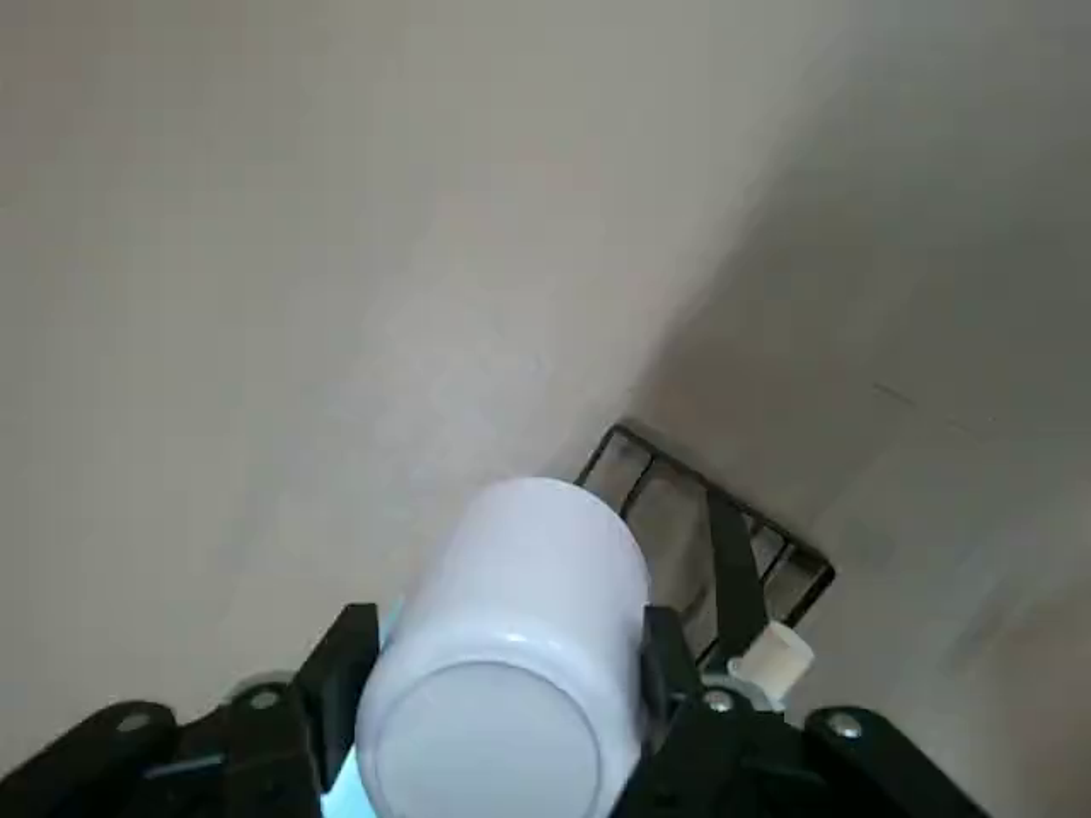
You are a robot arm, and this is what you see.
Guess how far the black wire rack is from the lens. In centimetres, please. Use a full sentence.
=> The black wire rack is at a depth of 25.6 centimetres.
